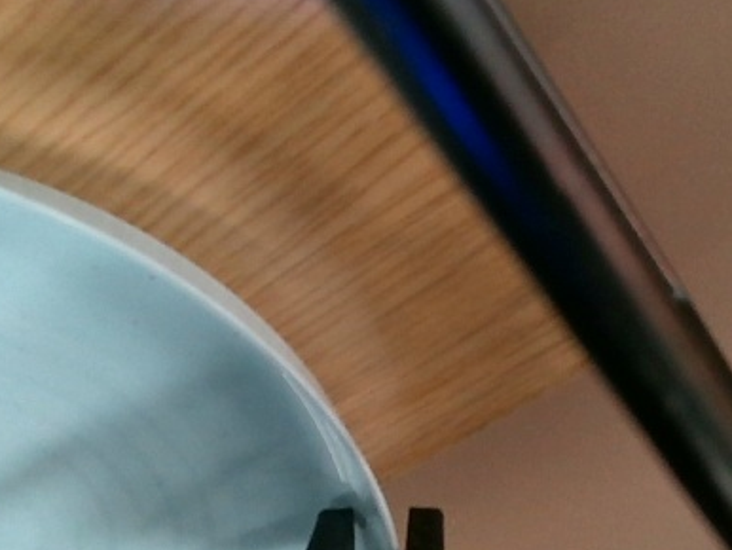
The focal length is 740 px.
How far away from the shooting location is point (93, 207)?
0.426 ft

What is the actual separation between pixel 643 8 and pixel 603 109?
38 mm

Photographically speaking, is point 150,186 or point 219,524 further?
point 219,524

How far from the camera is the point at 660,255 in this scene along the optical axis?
305mm

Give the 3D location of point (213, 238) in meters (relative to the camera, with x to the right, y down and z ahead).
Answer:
(-0.027, -0.006, 0.133)

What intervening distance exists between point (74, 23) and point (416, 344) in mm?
79

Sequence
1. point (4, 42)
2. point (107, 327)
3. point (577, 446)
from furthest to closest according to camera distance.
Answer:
point (577, 446), point (107, 327), point (4, 42)

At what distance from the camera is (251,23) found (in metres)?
0.115

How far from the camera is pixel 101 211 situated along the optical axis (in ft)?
0.429

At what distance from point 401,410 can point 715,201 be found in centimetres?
20.7

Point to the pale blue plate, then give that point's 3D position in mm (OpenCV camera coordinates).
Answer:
(54, 458), at (-65, 38, 158)

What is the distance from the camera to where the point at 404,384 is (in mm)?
145

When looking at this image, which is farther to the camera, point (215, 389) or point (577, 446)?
point (577, 446)

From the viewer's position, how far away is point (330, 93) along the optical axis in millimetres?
120

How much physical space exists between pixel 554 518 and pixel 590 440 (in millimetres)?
57

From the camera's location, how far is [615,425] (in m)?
0.351

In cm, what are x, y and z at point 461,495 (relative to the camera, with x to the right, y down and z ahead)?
(5.0, 11.5, 37.6)

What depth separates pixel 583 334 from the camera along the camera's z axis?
0.455ft
